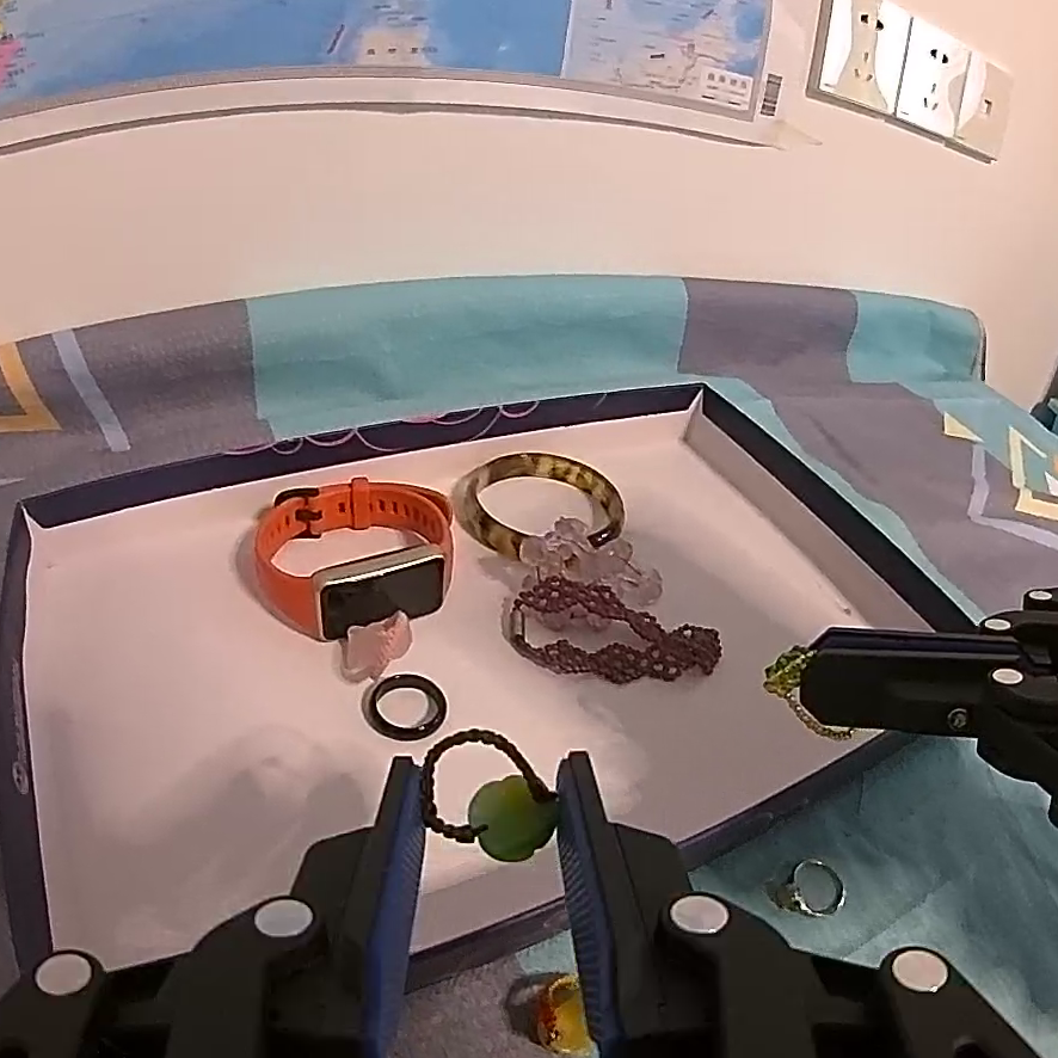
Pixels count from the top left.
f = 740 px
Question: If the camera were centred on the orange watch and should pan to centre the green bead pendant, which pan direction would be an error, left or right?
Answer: left

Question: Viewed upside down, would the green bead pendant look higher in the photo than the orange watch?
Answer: yes

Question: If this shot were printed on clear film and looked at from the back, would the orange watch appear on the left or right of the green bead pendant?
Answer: right

